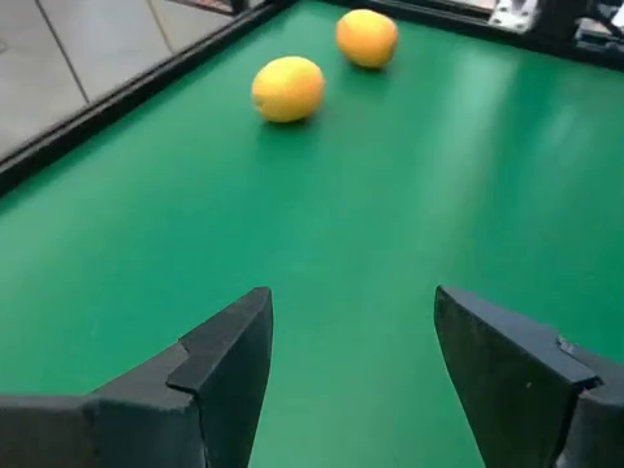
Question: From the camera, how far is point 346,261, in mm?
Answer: Point 346,261 sits about 302 mm away.

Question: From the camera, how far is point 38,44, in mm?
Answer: Point 38,44 sits about 2352 mm away.

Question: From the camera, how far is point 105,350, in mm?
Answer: Point 105,350 sits about 248 mm away.

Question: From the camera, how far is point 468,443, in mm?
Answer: Point 468,443 sits about 221 mm away.

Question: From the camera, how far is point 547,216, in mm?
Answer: Point 547,216 sits about 341 mm away.

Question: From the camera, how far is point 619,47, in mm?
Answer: Point 619,47 sits about 527 mm away.

